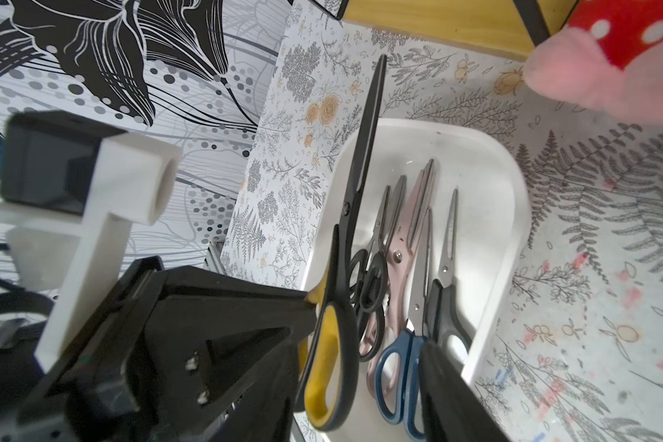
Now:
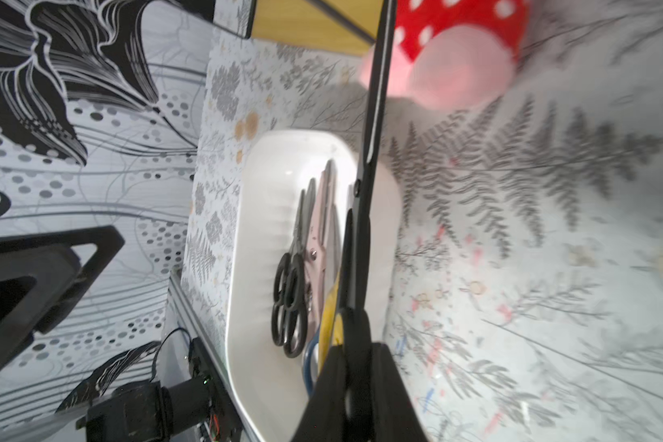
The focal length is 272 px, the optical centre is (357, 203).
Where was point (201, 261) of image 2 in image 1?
[248, 239]
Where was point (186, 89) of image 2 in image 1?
[254, 64]
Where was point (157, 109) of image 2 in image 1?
[224, 80]
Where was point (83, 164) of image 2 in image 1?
[149, 124]
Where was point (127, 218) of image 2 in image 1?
[180, 183]
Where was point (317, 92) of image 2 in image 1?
[420, 84]
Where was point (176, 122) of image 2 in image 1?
[240, 95]
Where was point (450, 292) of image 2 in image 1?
[585, 331]
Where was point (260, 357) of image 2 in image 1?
hidden
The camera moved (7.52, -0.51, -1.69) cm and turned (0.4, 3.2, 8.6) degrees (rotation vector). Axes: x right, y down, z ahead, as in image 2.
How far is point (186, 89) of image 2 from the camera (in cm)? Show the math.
Same point in image 1: (254, 64)
Lens distortion: small, but non-square pixels can throw off triangulation
Depth: about 57.1 cm
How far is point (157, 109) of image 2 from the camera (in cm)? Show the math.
Same point in image 1: (224, 80)
Lens distortion: small, but non-square pixels can throw off triangulation
Depth: about 54.9 cm
